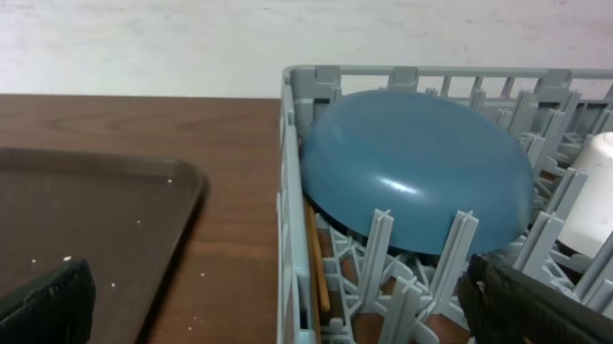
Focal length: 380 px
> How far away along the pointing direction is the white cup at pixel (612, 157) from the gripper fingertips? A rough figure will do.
17 centimeters
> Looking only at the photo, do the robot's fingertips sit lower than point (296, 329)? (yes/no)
No
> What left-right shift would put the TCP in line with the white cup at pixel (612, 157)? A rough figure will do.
Right 25 centimeters
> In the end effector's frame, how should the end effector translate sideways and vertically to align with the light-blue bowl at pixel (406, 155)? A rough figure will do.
Right 10 centimeters and down 5 centimeters
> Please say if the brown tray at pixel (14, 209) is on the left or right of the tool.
Left
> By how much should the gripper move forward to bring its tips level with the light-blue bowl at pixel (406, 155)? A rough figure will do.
18 centimeters
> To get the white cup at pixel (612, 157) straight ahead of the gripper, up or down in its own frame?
Down
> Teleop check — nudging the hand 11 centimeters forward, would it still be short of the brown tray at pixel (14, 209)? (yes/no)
Yes
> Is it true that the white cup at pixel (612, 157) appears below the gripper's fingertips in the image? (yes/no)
No
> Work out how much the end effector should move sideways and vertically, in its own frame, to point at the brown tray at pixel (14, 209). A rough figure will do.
Left 26 centimeters and down 13 centimeters
